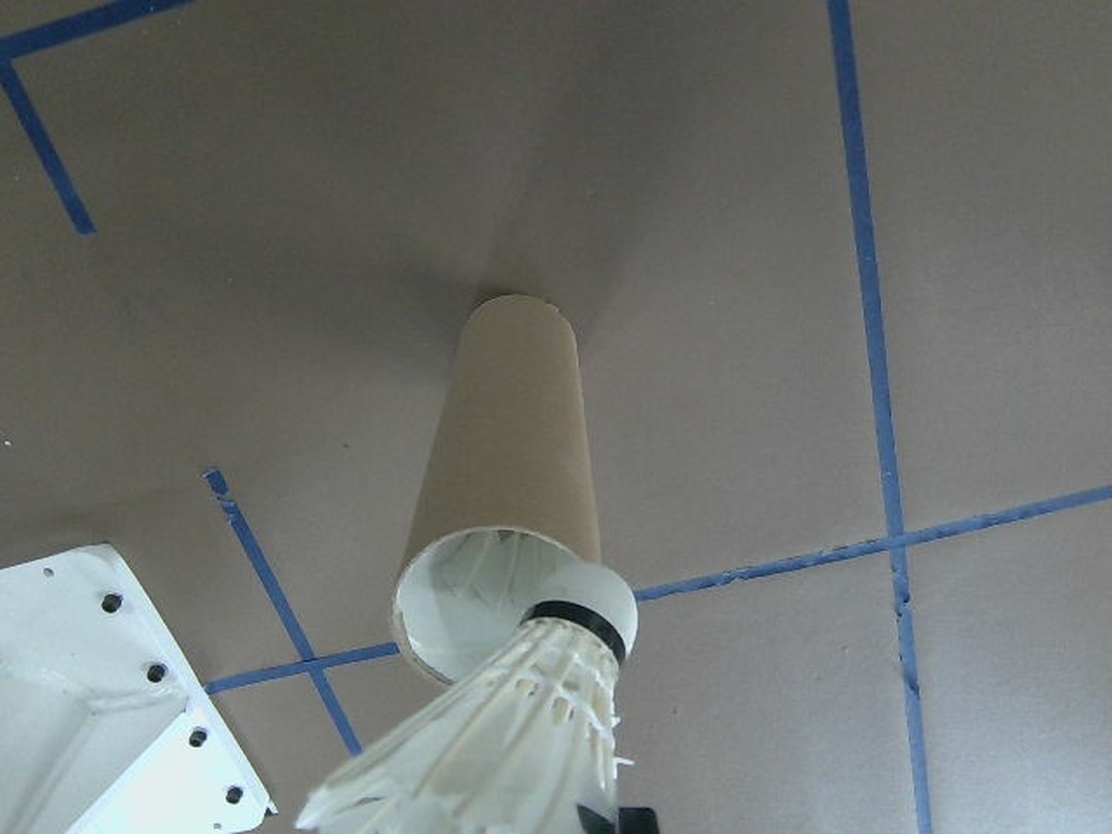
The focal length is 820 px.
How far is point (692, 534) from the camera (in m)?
0.52
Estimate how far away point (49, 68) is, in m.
0.40
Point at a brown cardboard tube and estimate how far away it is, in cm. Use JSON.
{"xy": [508, 511], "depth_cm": 25.1}
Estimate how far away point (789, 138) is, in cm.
41.8
